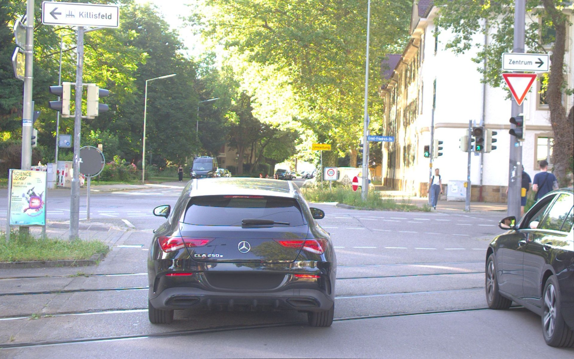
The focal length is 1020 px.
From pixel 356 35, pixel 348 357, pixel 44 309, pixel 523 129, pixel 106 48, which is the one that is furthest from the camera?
pixel 106 48

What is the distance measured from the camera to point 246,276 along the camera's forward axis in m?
8.80

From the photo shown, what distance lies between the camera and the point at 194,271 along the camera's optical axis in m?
8.77

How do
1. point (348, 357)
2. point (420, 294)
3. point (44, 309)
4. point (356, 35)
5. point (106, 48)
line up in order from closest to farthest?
point (348, 357) → point (44, 309) → point (420, 294) → point (356, 35) → point (106, 48)

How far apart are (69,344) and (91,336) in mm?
352

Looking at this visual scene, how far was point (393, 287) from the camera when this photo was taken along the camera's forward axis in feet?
45.0

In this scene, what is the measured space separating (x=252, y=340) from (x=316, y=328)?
2.30 ft

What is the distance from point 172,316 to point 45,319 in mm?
1587

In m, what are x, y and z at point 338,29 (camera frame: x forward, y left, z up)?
(55.29, -2.87, 7.86)

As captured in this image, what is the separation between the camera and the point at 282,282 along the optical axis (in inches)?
346

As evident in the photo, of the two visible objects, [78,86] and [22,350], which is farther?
[78,86]

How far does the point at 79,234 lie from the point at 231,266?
39.1 feet

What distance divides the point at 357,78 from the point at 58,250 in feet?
145

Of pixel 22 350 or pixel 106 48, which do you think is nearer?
pixel 22 350

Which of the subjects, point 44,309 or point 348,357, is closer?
point 348,357

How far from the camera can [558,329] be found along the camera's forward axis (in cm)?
923

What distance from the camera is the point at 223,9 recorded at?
6285 cm

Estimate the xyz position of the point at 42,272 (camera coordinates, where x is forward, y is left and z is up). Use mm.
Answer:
(14052, 3336, -1324)

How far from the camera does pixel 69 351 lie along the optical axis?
331 inches

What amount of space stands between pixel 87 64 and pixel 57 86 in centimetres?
968

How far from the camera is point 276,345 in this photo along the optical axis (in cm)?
884

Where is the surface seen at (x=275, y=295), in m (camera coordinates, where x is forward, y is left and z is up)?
(8.76, 0.08, -1.01)

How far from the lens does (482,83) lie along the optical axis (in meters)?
51.3
